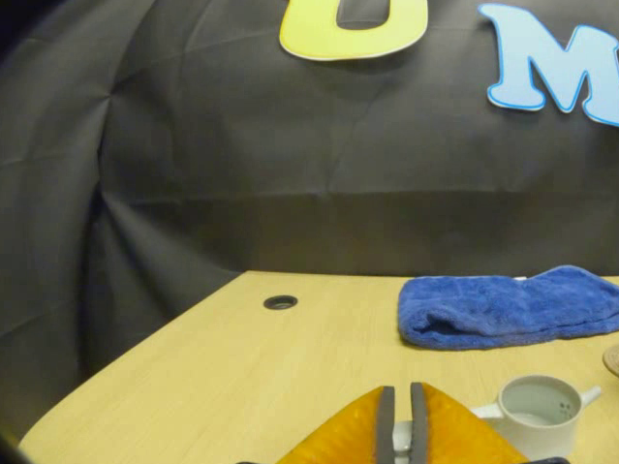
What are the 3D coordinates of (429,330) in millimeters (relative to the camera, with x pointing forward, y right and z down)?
(345, 144, 140)

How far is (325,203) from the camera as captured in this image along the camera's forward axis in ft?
2.002

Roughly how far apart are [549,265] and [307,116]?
619 mm

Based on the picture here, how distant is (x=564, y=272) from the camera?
40.5 centimetres

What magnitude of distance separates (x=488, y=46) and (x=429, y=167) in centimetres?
34.0

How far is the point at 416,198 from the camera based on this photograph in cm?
56.1

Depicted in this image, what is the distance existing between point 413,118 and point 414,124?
1.4cm

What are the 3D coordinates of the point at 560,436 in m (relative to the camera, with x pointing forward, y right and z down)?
(0.103, 0.144, 0.147)

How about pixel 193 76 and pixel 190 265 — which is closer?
pixel 193 76

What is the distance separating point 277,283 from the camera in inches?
24.63

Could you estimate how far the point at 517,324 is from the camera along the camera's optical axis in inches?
12.11

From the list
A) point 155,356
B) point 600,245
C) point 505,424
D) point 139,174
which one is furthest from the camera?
point 139,174

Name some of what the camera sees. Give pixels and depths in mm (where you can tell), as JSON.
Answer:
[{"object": "white teapot lid", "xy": [403, 442]}, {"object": "wooden table", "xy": [245, 372], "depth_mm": 319}, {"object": "folded blue towel", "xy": [515, 309], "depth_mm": 329}]

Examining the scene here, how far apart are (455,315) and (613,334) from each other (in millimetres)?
253

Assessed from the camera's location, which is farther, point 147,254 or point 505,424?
point 147,254

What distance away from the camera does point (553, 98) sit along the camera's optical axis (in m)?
0.434

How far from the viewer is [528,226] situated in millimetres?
506

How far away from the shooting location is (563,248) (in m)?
0.490
